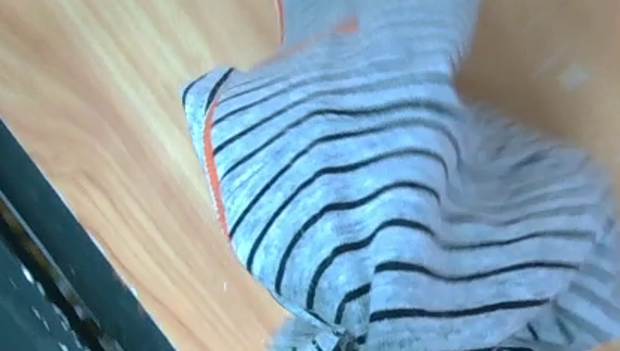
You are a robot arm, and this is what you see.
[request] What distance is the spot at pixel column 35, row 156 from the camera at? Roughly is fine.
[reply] Approximately 0.31 m.
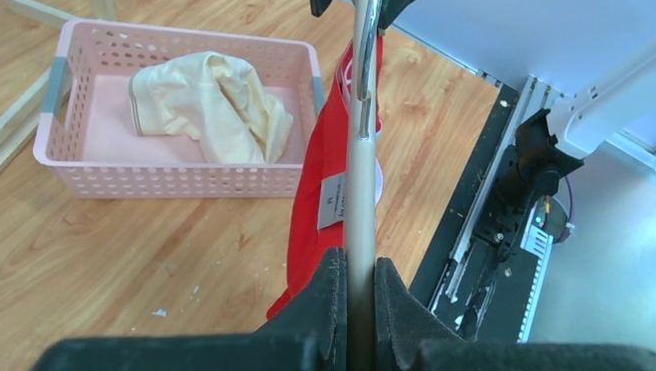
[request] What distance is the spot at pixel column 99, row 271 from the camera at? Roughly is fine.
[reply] Approximately 0.47 m.
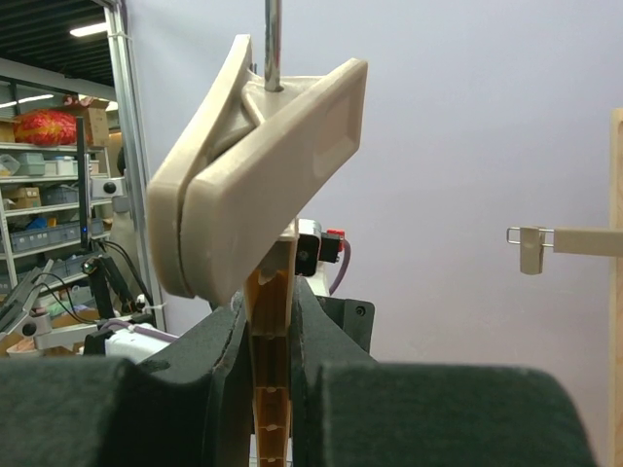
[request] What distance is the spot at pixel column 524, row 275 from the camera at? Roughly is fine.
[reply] Approximately 0.67 m.
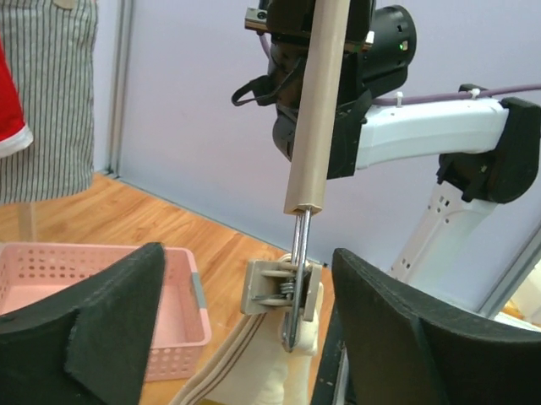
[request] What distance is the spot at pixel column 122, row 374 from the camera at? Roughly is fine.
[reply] Approximately 0.10 m.
